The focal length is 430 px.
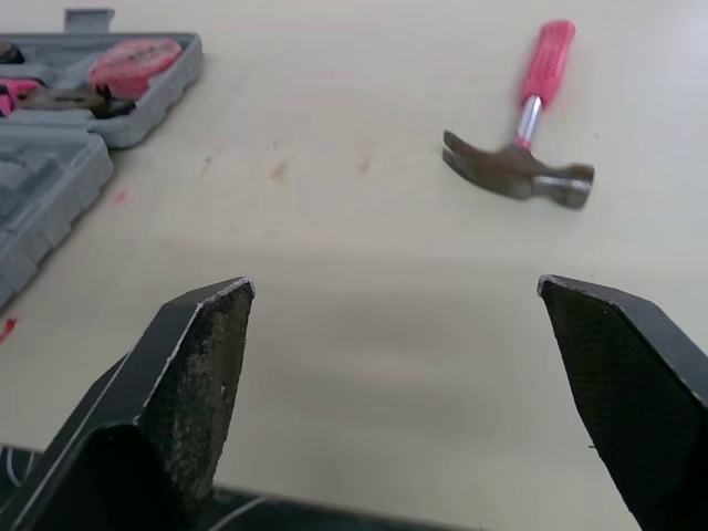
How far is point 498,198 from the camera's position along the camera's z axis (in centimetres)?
19.7

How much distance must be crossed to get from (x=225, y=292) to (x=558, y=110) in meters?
0.23

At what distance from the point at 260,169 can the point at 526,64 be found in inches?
7.17

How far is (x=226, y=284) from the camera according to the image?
0.288 ft

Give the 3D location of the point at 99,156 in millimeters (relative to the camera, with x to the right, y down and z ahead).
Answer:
(-129, -56, 219)

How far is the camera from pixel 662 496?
6.3 centimetres

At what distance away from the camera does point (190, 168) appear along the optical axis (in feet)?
0.76

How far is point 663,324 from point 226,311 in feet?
0.25

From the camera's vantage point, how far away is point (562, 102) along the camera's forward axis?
24.0cm

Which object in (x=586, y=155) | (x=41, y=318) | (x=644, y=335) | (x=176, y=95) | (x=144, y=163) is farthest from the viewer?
(x=176, y=95)

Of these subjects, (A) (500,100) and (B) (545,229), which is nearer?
(B) (545,229)

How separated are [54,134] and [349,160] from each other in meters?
0.16

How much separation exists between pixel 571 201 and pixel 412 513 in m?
0.15

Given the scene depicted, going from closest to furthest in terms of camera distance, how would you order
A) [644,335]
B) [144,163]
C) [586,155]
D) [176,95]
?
[644,335] → [586,155] → [144,163] → [176,95]

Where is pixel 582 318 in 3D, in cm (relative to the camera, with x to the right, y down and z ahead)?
(4.4, 1.0, 8.2)

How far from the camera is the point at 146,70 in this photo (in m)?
0.27

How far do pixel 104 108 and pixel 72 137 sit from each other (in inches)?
1.30

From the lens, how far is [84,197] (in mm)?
209

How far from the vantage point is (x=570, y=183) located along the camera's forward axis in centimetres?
18.8

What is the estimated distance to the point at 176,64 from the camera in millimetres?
274

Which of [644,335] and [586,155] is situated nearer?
[644,335]

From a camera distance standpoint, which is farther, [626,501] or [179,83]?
[179,83]

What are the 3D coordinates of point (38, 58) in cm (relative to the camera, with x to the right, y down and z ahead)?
(-23.7, -15.7, 32.3)
